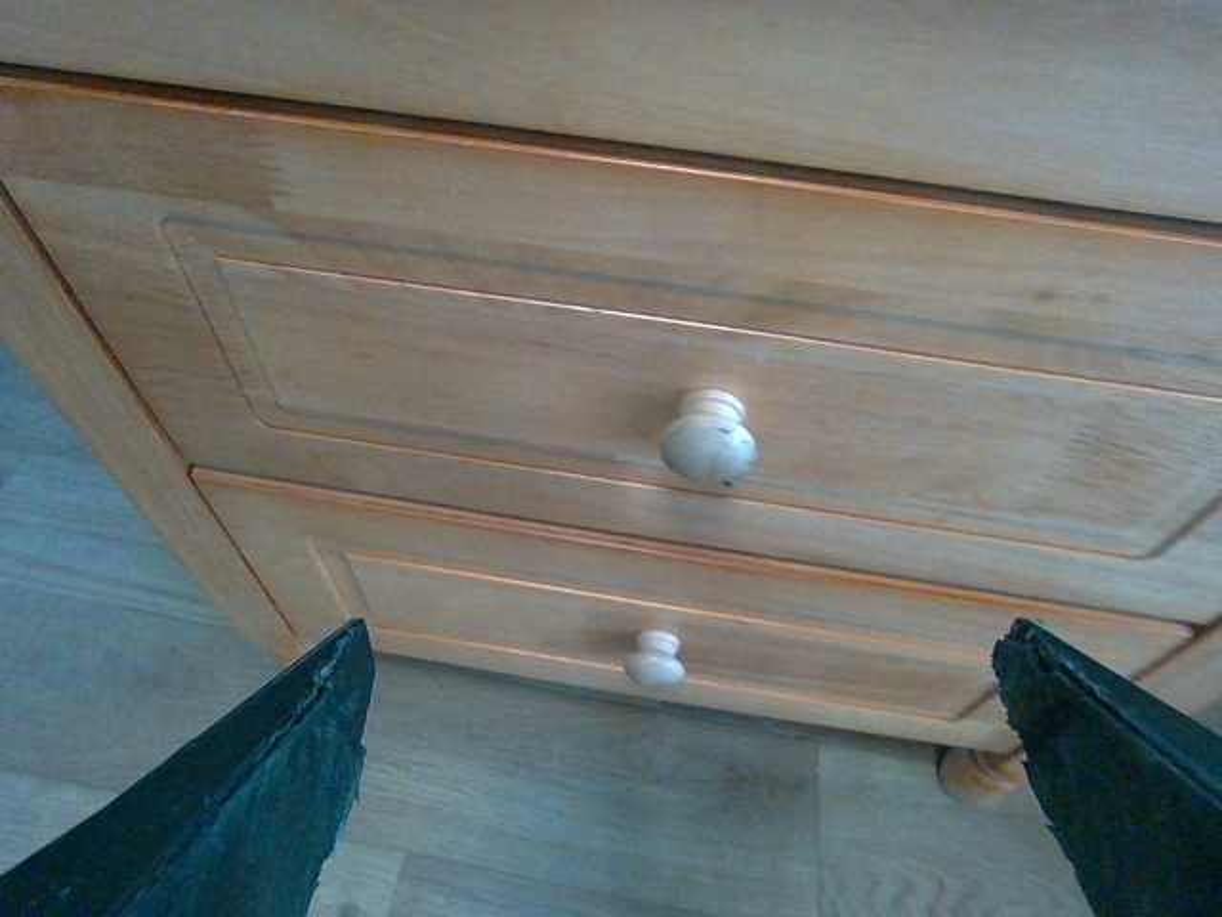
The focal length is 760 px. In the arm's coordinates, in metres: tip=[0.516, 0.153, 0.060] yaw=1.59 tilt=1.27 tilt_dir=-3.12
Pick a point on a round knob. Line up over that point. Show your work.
Round knob: pixel (707, 436)
Going straight down, the gripper lands: below the image
Gap right in the image ≈ 0.016 m
Gap up in the image ≈ 0.087 m
Image right, in the arm's axes = (cos(yaw), sin(yaw)) = (cos(1.59), sin(1.59)) = (-0.019, 1.000)
Image up, in the arm's axes = (-sin(yaw), cos(yaw)) = (-1.000, -0.019)
Move = gap right · image right + gap up · image up = 0.016 · (-0.019, 1.000) + 0.087 · (-1.000, -0.019) = (-0.087, 0.014) m
New position = tip + move = (0.516, 0.153) + (-0.087, 0.014) = (0.429, 0.167) m
Distance to move = √((-0.087)² + 0.014²) = 0.088 m
Already lined up (within 0.02 m)? 0.088 ≥ 0.02, so no
